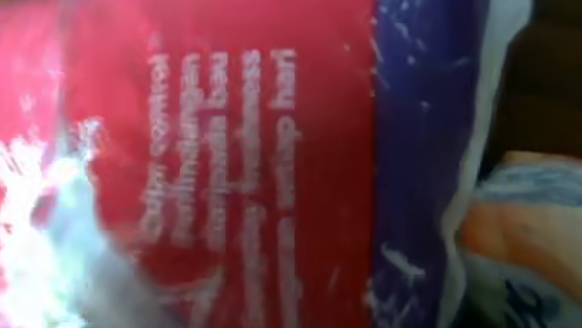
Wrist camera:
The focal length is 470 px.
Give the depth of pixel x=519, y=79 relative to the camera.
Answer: 9.1 cm
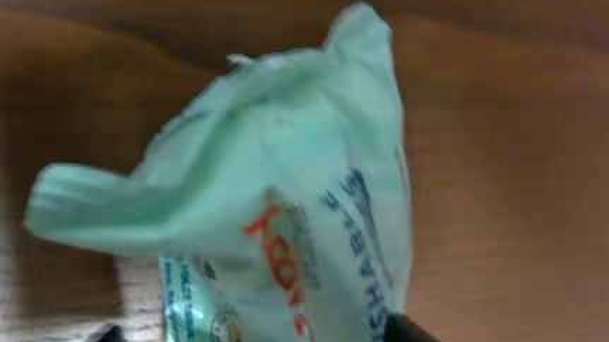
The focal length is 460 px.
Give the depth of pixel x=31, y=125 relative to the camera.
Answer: 8.7 cm
